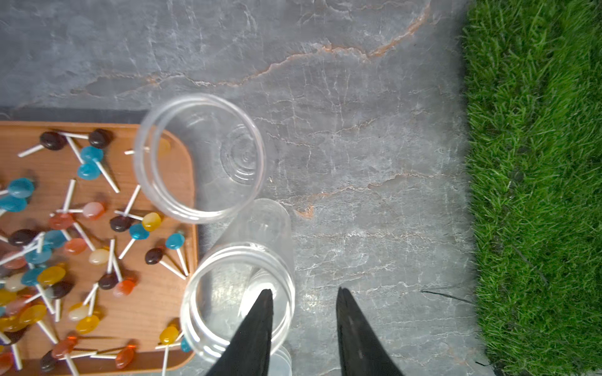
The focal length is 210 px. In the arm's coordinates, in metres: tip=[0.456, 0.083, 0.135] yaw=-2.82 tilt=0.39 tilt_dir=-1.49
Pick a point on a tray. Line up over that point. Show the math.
Tray: pixel (139, 315)
Going straight down, the gripper lands at: (292, 225)
Gap right in the picture ≈ -0.153 m
Gap up in the picture ≈ -0.083 m
Picture right, in the arm's axes = (cos(yaw), sin(yaw)) = (cos(-2.82), sin(-2.82)) = (-0.949, -0.316)
Picture up, in the arm's axes = (-sin(yaw), cos(yaw)) = (0.316, -0.949)
Move = gap right × picture right + gap up × picture up = -0.153 × (-0.949, -0.316) + (-0.083) × (0.316, -0.949) = (0.119, 0.127) m
New position = tip + move = (0.456, 0.083) + (0.119, 0.127) = (0.575, 0.210) m
Distance to move = √(0.119² + 0.127²) = 0.174 m
Lined up to begin with (within 0.02 m)? 0.174 ≥ 0.02, so no
